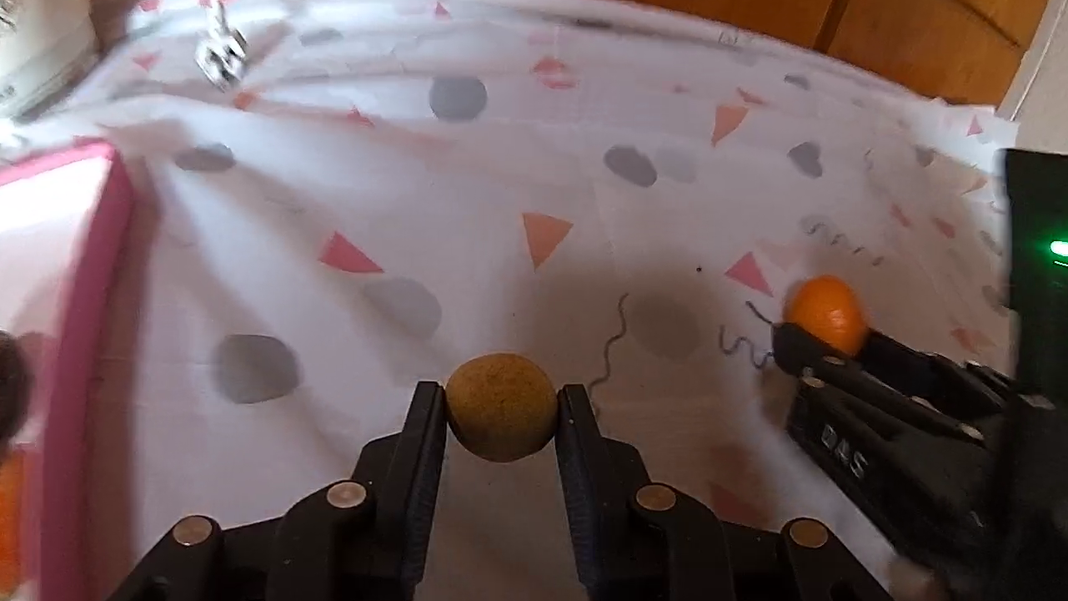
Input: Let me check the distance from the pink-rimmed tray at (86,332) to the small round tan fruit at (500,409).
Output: 14.1 centimetres
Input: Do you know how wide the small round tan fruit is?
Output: My estimate is 2.5 centimetres.
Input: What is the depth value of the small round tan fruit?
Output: 10.6 centimetres from the camera.
